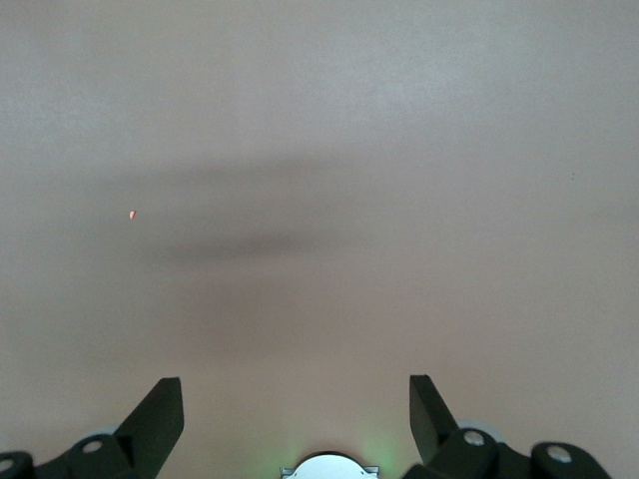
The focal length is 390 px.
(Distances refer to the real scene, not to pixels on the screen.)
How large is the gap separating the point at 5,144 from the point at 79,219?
0.145 m

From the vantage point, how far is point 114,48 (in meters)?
0.521

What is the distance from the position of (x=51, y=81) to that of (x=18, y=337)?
0.442 metres

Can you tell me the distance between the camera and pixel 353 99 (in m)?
0.528

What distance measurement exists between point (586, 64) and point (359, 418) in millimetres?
647

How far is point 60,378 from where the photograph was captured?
69.3 cm

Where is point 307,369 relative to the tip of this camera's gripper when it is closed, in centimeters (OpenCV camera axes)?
(-1.5, 16.2, 50.1)

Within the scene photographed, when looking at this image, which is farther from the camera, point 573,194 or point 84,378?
point 84,378

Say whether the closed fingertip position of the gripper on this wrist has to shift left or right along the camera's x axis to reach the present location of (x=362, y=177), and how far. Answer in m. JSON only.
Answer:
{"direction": "right", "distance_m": 0.070}

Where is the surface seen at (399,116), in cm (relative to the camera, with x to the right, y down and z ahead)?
(10.8, -17.3, 53.3)

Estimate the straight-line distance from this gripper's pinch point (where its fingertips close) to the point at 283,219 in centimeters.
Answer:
43.4

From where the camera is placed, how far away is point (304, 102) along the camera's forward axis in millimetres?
532

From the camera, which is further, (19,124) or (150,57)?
(19,124)

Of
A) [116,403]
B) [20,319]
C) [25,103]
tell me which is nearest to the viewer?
[25,103]

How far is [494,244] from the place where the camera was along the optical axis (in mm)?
583

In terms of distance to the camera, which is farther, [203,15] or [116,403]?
[116,403]

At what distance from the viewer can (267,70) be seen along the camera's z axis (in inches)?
20.53

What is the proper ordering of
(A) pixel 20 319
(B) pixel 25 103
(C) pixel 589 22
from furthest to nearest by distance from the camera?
1. (A) pixel 20 319
2. (B) pixel 25 103
3. (C) pixel 589 22

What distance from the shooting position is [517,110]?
0.524 meters

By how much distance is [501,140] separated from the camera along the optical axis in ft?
1.761

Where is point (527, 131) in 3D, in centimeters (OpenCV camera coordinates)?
(28.5, -15.2, 53.1)

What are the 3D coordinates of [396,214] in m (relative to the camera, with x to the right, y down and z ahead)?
(0.111, -0.040, 0.575)

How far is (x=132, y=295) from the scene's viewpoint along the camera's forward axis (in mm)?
635

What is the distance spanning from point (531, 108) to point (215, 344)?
60.4 cm

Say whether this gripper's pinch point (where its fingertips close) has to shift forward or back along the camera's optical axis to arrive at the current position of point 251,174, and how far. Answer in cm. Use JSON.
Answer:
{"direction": "forward", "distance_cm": 40.2}

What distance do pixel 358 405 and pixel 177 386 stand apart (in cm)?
59.4

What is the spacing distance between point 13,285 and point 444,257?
2.317ft
